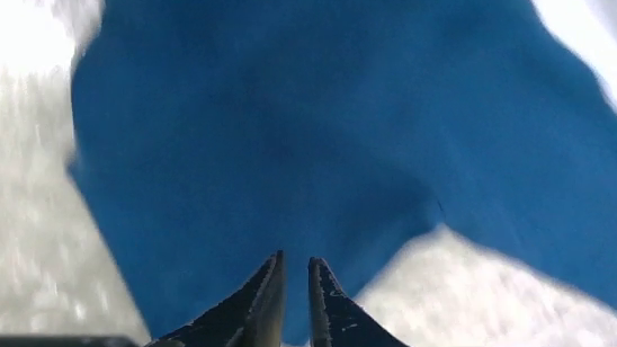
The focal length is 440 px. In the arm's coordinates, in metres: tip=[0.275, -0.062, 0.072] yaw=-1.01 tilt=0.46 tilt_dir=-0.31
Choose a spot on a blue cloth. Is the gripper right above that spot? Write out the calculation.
Blue cloth: at (327, 98)
Spot straight below the gripper: (252, 180)
Gap right in the image ≈ 0.035 m
Gap up in the image ≈ 0.035 m
Image right, in the arm's axes = (cos(yaw), sin(yaw)) = (cos(-1.01), sin(-1.01)) = (0.532, -0.847)
Image up, in the arm's axes = (-sin(yaw), cos(yaw)) = (0.847, 0.532)
Move = gap right · image right + gap up · image up = 0.035 · (0.532, -0.847) + 0.035 · (0.847, 0.532) = (0.048, -0.011) m
Target = tip + move = (0.275, -0.062) + (0.048, -0.011) = (0.323, -0.073) m
Distance to move = √(0.048² + (-0.011)²) = 0.049 m
Lined up (within 0.02 m)? 0.049 ≥ 0.02, so no
